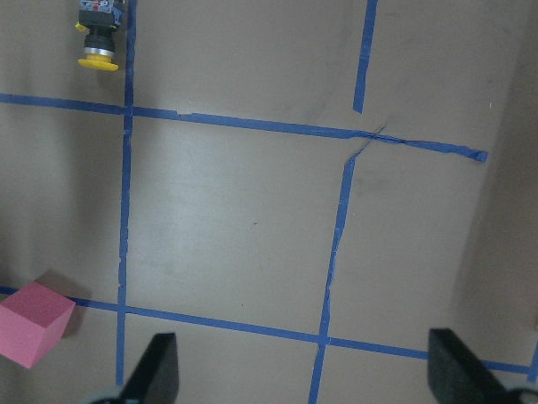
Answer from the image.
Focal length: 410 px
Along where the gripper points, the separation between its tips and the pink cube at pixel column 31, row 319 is 276 mm.
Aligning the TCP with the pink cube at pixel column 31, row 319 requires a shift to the left.
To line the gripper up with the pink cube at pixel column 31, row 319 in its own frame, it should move 274 mm to the left and 111 mm down.
